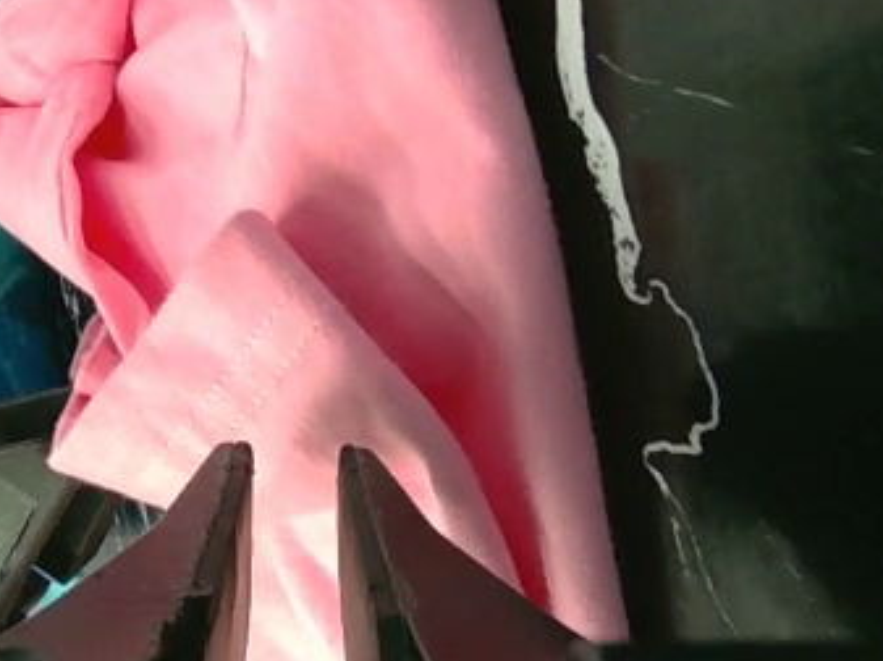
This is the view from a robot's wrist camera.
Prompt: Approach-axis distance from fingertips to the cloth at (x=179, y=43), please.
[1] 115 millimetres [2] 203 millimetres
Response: 1

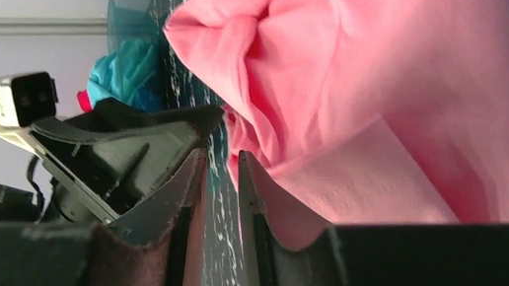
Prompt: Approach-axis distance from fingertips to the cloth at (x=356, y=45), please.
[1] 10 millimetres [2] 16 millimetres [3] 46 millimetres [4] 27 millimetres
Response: 3

